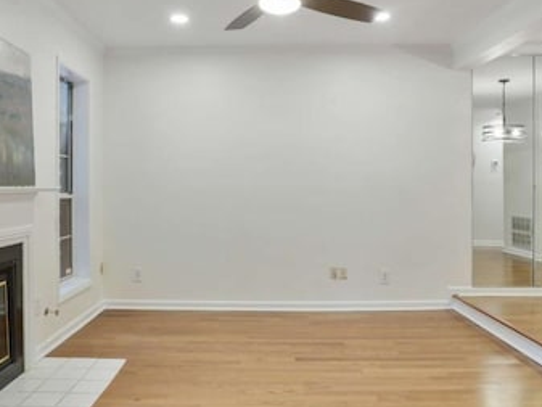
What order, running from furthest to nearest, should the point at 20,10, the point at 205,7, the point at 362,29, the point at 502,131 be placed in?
1. the point at 502,131
2. the point at 362,29
3. the point at 205,7
4. the point at 20,10

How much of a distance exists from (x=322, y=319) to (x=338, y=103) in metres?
2.21

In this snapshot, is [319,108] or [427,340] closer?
[427,340]

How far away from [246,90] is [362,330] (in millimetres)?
2630

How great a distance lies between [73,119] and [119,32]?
3.12 feet

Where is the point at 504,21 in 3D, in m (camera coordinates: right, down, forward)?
(1.90, -1.49, 3.88)

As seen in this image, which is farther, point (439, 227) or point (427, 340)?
point (439, 227)

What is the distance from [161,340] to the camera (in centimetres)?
388

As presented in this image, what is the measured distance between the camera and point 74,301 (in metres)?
4.07

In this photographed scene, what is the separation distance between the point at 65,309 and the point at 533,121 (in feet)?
17.5

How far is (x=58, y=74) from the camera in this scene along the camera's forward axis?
3662mm

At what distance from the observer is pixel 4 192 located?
105 inches

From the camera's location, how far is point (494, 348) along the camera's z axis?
382 cm

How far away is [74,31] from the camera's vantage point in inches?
156

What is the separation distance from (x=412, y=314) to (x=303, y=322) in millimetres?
1146

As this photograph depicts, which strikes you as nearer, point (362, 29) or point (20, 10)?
point (20, 10)

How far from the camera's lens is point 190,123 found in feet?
15.8

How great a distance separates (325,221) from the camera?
4.89 m

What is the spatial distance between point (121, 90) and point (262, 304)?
2707mm

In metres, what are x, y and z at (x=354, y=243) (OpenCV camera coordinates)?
(0.86, 0.42, 4.91)

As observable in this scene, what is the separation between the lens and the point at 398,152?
4.91 metres

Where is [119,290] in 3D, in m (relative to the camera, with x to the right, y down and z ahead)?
(-1.61, 0.92, 4.84)

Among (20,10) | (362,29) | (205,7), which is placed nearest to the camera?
(20,10)
